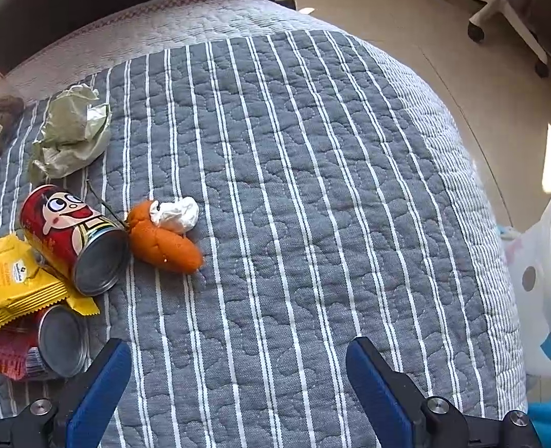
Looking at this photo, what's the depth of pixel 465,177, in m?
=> approx. 0.235 m
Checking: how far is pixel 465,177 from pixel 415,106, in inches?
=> approx. 3.3 in
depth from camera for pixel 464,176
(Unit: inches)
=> approx. 9.3 in
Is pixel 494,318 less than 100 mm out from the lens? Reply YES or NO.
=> NO
